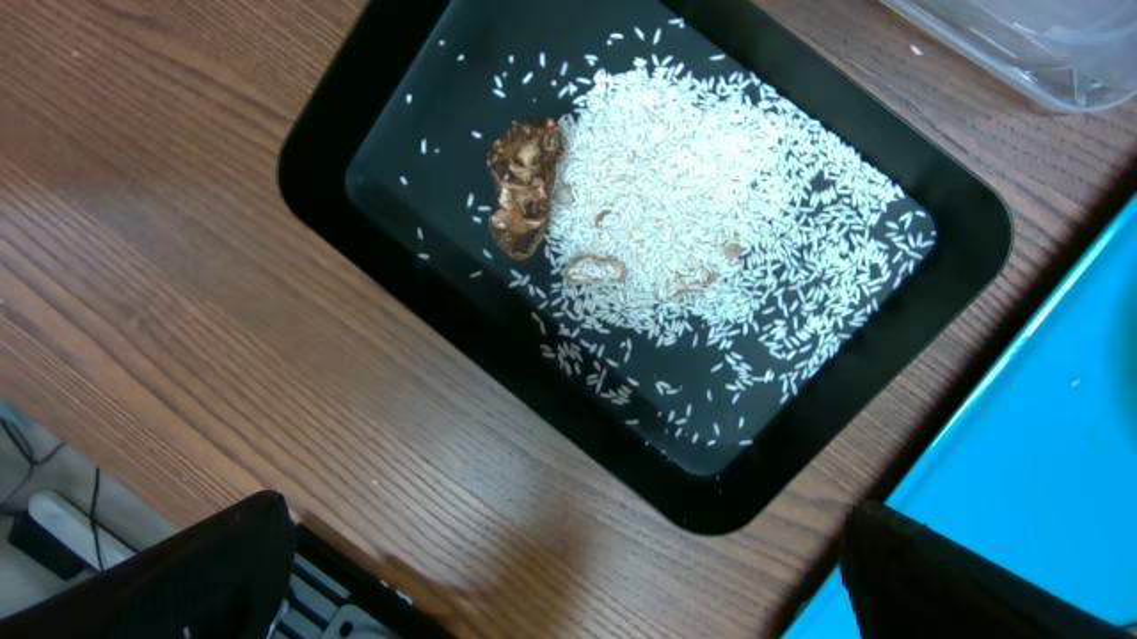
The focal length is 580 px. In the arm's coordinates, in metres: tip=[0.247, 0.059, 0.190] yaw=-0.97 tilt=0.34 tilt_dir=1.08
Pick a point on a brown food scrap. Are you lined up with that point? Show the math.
Brown food scrap: pixel (526, 149)
Spot straight below the gripper: (632, 332)
Gap right in the picture: about -0.047 m
Gap up in the picture: about 0.084 m
Picture right, in the arm's axes = (cos(yaw), sin(yaw)) = (cos(-0.97), sin(-0.97)) = (0.565, -0.825)
Picture up, in the arm's axes = (-sin(yaw), cos(yaw)) = (0.825, 0.565)
Move = gap right * picture right + gap up * picture up = -0.047 * (0.565, -0.825) + 0.084 * (0.825, 0.565) = (0.043, 0.086) m
Goal = tip + move = (0.247, 0.059) + (0.043, 0.086) = (0.290, 0.145) m
Distance to move = sqrt(0.043^2 + 0.086^2) = 0.096 m
Lined up (within 0.02 m)? 0.096 >= 0.02, so no
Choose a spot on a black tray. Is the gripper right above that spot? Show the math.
Black tray: pixel (707, 489)
Spot straight below the gripper: (632, 332)
Gap right in the picture: about 0.040 m
Gap up in the picture: about -0.077 m
Picture right, in the arm's axes = (cos(yaw), sin(yaw)) = (cos(-0.97), sin(-0.97)) = (0.565, -0.825)
Picture up, in the arm's axes = (-sin(yaw), cos(yaw)) = (0.825, 0.565)
Move = gap right * picture right + gap up * picture up = 0.040 * (0.565, -0.825) + (-0.077) * (0.825, 0.565) = (-0.041, -0.077) m
Goal = tip + move = (0.247, 0.059) + (-0.041, -0.077) = (0.206, -0.018) m
Distance to move = sqrt((-0.041)^2 + (-0.077)^2) = 0.087 m
Lined up (within 0.02 m)? 0.087 >= 0.02, so no
